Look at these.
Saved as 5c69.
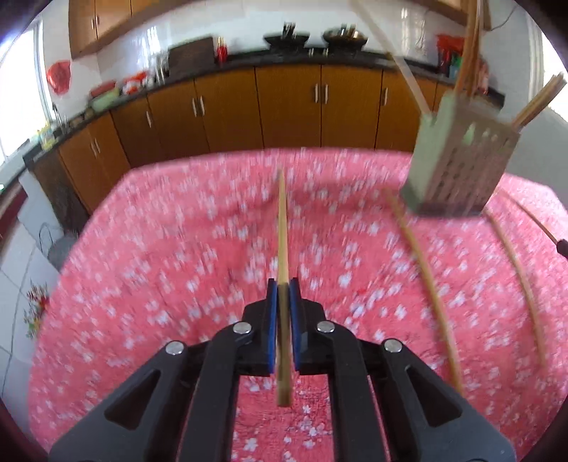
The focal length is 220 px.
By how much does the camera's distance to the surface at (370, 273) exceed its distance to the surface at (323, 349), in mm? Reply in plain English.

98 millimetres.

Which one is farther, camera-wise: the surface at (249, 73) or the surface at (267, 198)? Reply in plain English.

The surface at (249, 73), it's more distant.

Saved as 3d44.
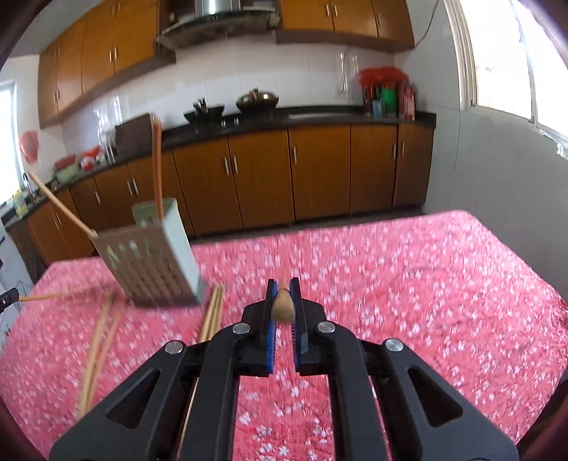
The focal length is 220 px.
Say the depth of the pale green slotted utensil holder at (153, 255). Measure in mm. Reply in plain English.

Close to 233 millimetres.

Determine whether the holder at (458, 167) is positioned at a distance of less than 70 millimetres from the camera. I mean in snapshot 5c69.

Nope

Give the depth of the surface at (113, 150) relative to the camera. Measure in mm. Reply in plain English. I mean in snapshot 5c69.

Estimated at 1180 millimetres.

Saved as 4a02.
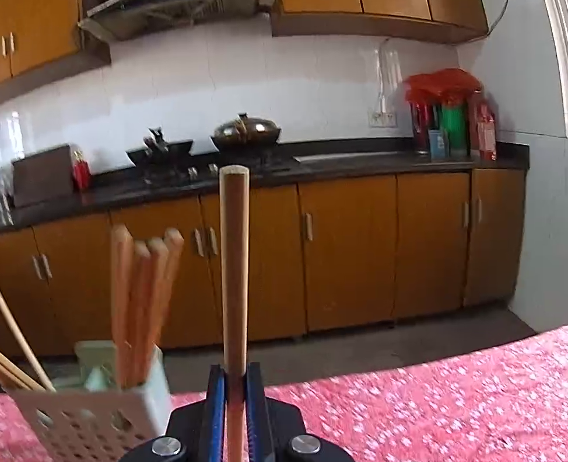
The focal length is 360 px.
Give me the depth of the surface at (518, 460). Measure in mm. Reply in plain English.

That's 253 millimetres.

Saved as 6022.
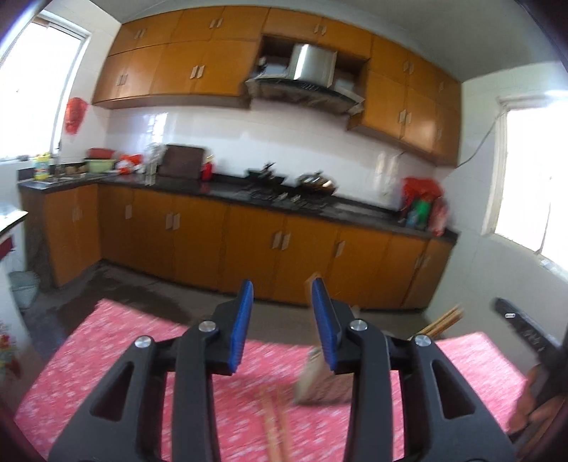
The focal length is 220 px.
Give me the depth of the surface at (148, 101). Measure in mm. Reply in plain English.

It's about 1416 millimetres away.

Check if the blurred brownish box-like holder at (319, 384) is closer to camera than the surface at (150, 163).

Yep

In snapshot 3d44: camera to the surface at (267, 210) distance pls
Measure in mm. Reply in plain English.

Estimated at 1516 millimetres.

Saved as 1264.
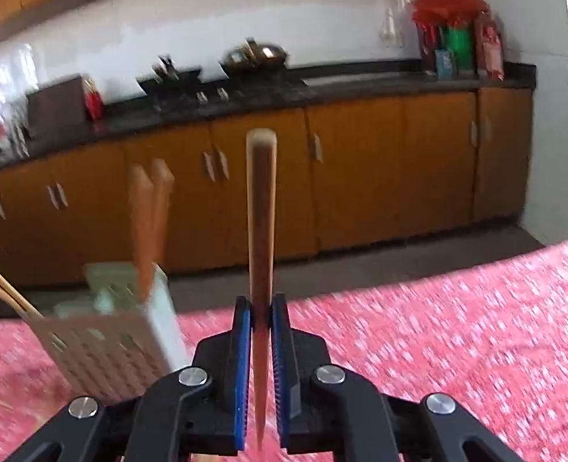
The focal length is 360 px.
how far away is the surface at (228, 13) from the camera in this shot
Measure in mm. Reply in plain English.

Maybe 1588 millimetres.

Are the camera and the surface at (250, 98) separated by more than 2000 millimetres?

Nope

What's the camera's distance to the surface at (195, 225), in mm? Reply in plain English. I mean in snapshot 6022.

I'd say 1369 millimetres.

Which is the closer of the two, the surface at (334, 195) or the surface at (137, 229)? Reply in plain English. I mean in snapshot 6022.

The closer one is the surface at (137, 229).

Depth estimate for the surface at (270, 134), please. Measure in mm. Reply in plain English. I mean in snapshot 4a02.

Roughly 1532 millimetres.

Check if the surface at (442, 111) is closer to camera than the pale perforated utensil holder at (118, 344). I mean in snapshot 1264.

Nope

